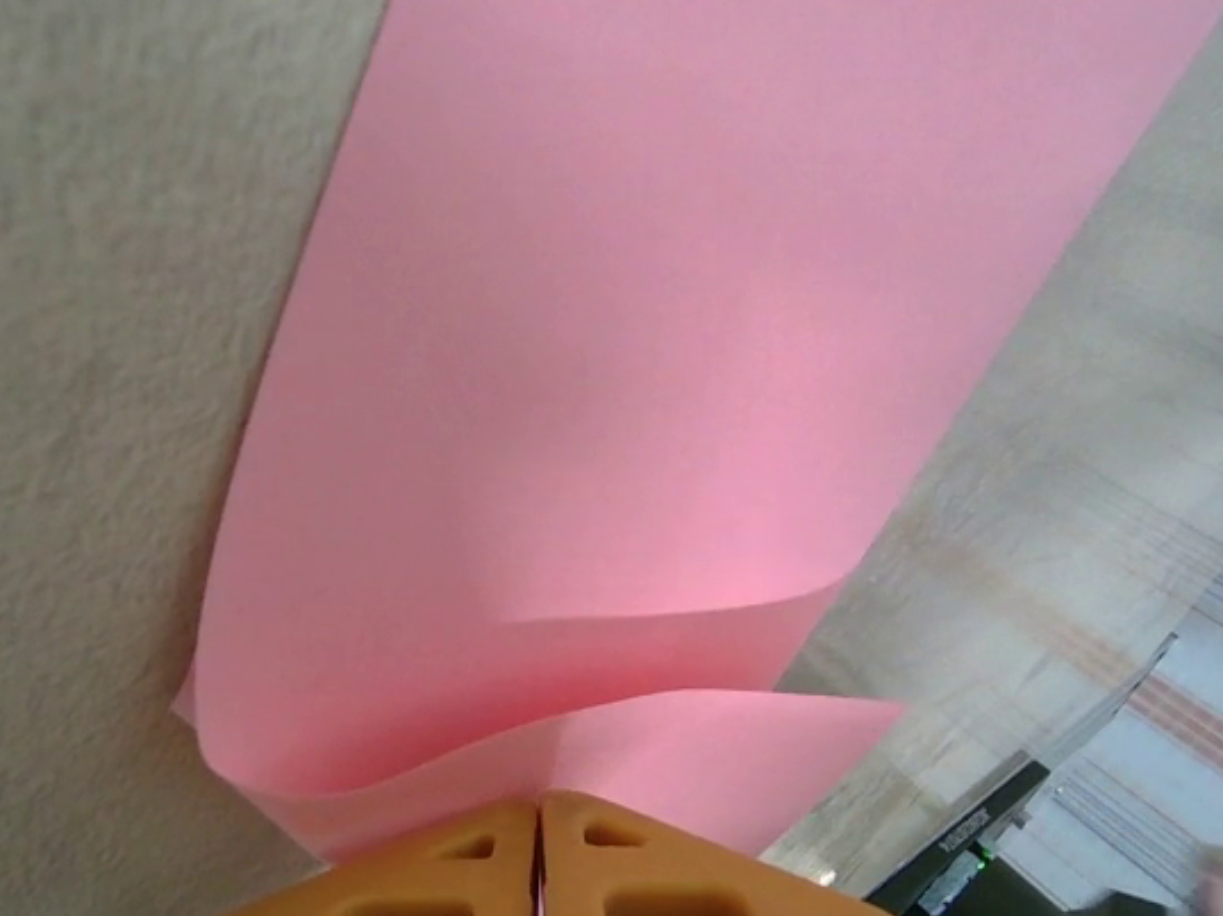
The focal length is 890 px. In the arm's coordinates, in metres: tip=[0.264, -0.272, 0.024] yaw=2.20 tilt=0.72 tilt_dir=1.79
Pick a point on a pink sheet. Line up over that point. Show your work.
Pink sheet: pixel (678, 246)
Going straight down, the gripper lands at: (479, 769)
Offset right in the picture ≈ 0.017 m
Offset up in the picture ≈ 0.059 m
Picture right, in the arm's axes = (cos(yaw), sin(yaw)) = (cos(2.20), sin(2.20)) = (-0.589, 0.808)
Picture up, in the arm's axes = (-sin(yaw), cos(yaw)) = (-0.808, -0.589)
Move = offset right × picture right + offset up × picture up = 0.017 × (-0.589, 0.808) + 0.059 × (-0.808, -0.589) = (-0.058, -0.021) m
Goal = tip + move = (0.264, -0.272) + (-0.058, -0.021) = (0.206, -0.293) m
Distance to move = √((-0.058)² + (-0.021)²) = 0.062 m
Lined up before moving (within 0.02 m)? 0.062 ≥ 0.02, so no
